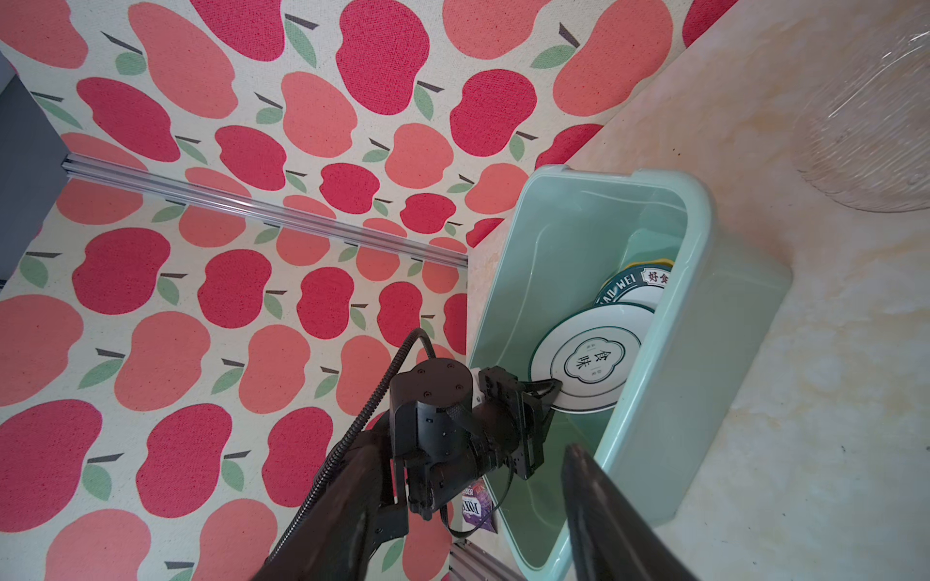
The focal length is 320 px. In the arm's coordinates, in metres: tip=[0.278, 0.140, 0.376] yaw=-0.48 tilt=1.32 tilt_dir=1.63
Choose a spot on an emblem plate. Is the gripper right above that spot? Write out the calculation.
Emblem plate: at (589, 365)
Where the gripper would land: (909, 464)
Offset right in the image ≈ -0.233 m
Offset up in the image ≈ 0.120 m
Image right, in the arm's axes = (cos(yaw), sin(yaw)) = (cos(-0.48), sin(-0.48)) = (0.887, -0.462)
Image up, in the arm's axes = (-sin(yaw), cos(yaw)) = (0.462, 0.887)
Move = offset right * image right + offset up * image up = -0.233 * (0.887, -0.462) + 0.120 * (0.462, 0.887) = (-0.151, 0.214) m
Target = tip + move = (0.278, 0.140) + (-0.151, 0.214) = (0.127, 0.354) m
Length of the move = sqrt((-0.151)^2 + 0.214^2) = 0.262 m
Lined up (within 0.02 m)? 0.262 >= 0.02, so no
